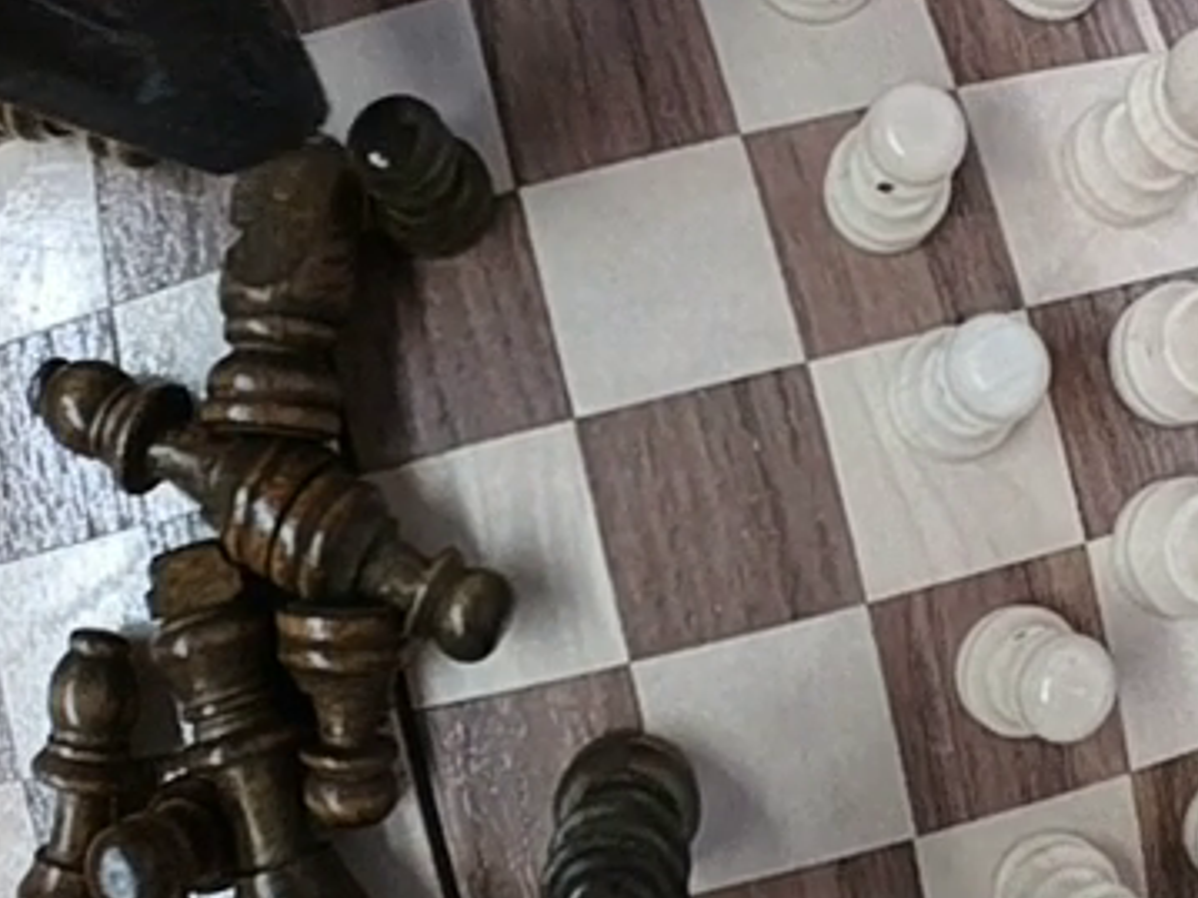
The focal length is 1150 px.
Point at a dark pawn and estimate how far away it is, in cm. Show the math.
Location: (629, 792)
Edges: (553, 844), (689, 859)
Apparent size = √((689 - 553)² + (859 - 844)²) = 137 px
Real size ≈ 1.2 cm
Depth = focal length · real size / apparent size = 1150 · 1.2 / 137 = 10.1 cm
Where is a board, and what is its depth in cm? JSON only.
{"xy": [629, 398], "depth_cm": 14.1}
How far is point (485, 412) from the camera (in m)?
0.142
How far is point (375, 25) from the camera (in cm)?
14.7
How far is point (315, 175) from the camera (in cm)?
13.3
